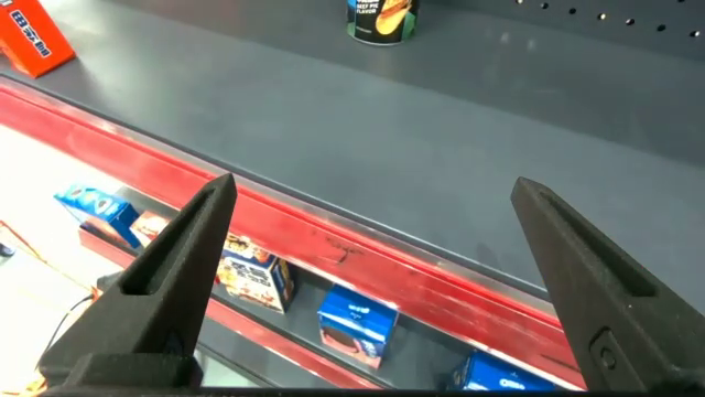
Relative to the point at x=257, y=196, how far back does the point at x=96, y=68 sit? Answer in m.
0.074 m
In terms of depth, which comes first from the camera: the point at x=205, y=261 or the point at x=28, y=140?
The point at x=205, y=261
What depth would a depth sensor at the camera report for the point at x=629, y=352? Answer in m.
0.070 m
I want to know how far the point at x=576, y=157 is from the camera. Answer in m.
0.273 m
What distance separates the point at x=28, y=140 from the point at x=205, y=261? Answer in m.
0.356 m
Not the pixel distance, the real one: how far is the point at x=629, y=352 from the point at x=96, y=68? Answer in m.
0.409 m
